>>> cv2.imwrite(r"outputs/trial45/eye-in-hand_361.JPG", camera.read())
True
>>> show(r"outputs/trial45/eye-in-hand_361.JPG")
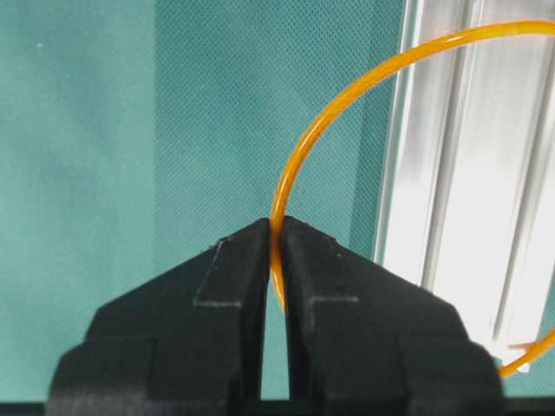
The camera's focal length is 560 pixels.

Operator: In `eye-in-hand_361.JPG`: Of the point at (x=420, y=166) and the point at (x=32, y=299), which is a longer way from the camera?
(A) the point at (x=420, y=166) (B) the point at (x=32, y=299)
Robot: (B)
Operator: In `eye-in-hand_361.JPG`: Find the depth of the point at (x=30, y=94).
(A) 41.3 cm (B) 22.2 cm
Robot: (B)
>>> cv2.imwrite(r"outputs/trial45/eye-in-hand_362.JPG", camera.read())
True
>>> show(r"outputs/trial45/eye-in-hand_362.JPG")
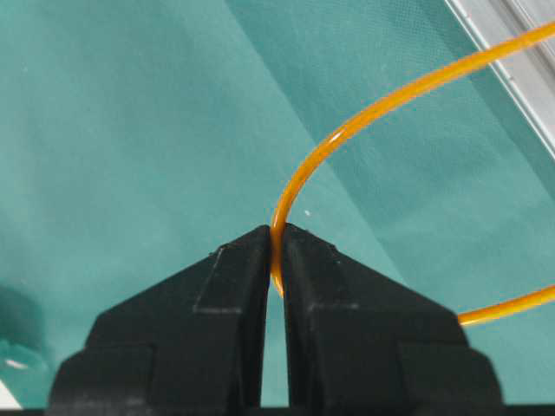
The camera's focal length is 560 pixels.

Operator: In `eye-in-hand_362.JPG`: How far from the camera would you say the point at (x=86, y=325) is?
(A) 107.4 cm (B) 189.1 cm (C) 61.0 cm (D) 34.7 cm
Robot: (D)
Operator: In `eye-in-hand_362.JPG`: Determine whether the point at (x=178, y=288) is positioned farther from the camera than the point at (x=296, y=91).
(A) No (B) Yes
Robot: (A)
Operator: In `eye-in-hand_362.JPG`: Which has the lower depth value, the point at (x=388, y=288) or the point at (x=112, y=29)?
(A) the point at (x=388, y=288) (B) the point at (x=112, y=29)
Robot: (A)
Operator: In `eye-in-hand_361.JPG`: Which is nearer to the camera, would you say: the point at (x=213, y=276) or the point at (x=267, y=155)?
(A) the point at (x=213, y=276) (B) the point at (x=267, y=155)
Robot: (A)
